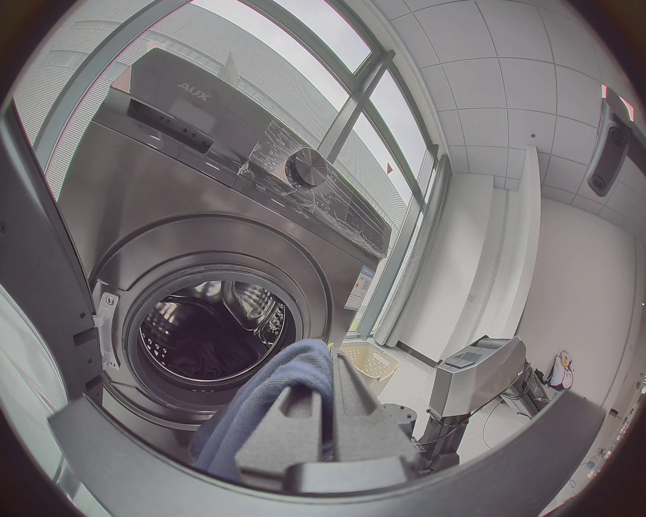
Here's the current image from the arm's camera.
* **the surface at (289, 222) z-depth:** 253 mm
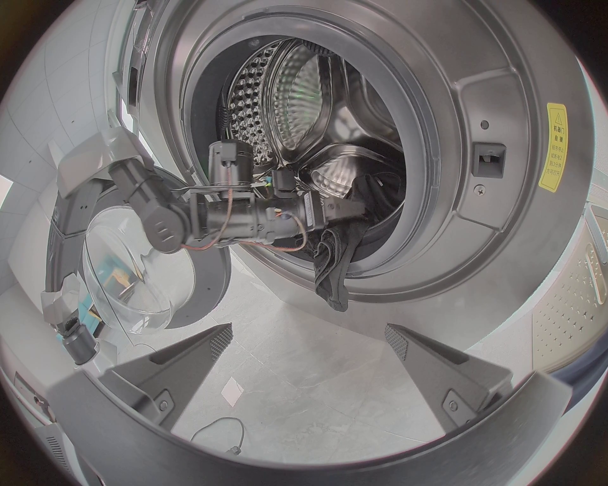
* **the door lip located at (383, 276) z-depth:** 187 mm
